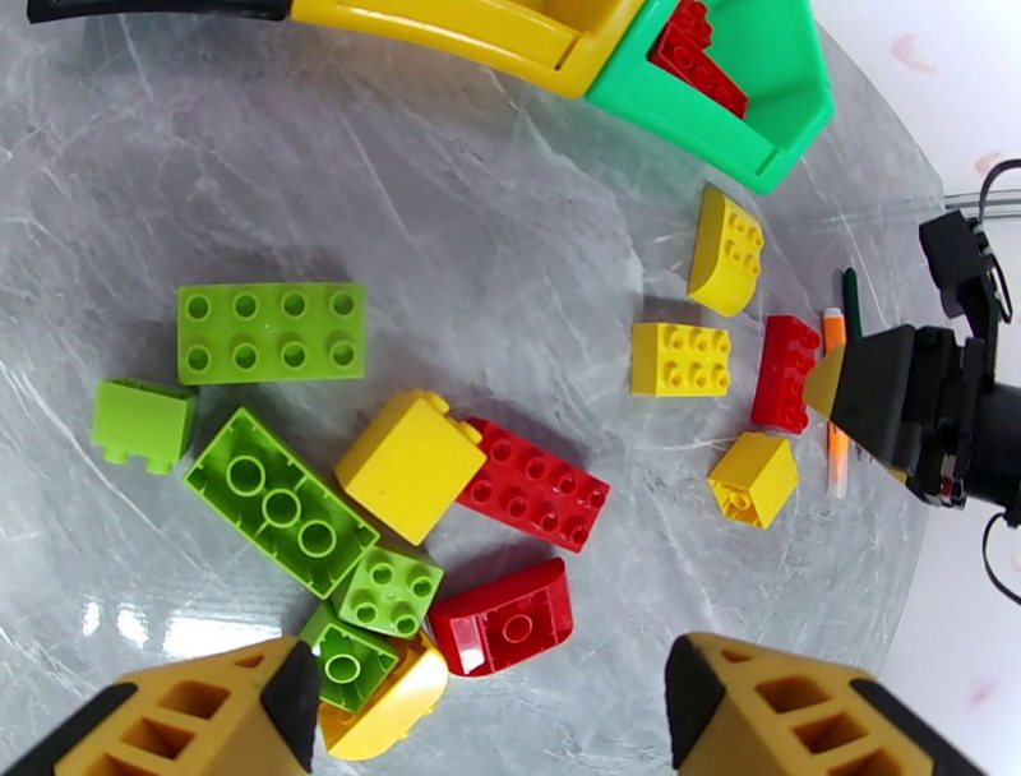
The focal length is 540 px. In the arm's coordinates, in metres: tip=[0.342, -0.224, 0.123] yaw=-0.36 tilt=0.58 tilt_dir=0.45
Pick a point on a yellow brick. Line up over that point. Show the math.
Yellow brick: at (409, 465)
Spot straight below the gripper: (391, 531)
Gap right in the image ≈ 0.006 m
Gap up in the image ≈ 0.021 m
Image right, in the arm's axes = (cos(yaw), sin(yaw)) = (cos(-0.36), sin(-0.36)) = (0.936, -0.352)
Image up, in the arm's axes = (-sin(yaw), cos(yaw)) = (0.352, 0.936)
Move = gap right × image right + gap up × image up = 0.006 × (0.936, -0.352) + 0.021 × (0.352, 0.936) = (0.013, 0.018) m
Goal = tip + move = (0.342, -0.224) + (0.013, 0.018) = (0.355, -0.206) m
Length of the move = √(0.013² + 0.018²) = 0.022 m
Lined up before the move (within 0.02 m)? 0.022 ≥ 0.02, so no
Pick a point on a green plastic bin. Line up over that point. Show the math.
Green plastic bin: at (767, 46)
Spot straight below the gripper: (391, 531)
Gap right in the image ≈ 0.198 m
Gap up in the image ≈ 0.239 m
Image right, in the arm's axes = (cos(yaw), sin(yaw)) = (cos(-0.36), sin(-0.36)) = (0.936, -0.352)
Image up, in the arm's axes = (-sin(yaw), cos(yaw)) = (0.352, 0.936)
Move = gap right × image right + gap up × image up = 0.198 × (0.936, -0.352) + 0.239 × (0.352, 0.936) = (0.269, 0.154) m
Goal = tip + move = (0.342, -0.224) + (0.269, 0.154) = (0.611, -0.070) m
Length of the move = √(0.269² + 0.154²) = 0.310 m
Lined up before the move (within 0.02 m)? 0.310 ≥ 0.02, so no
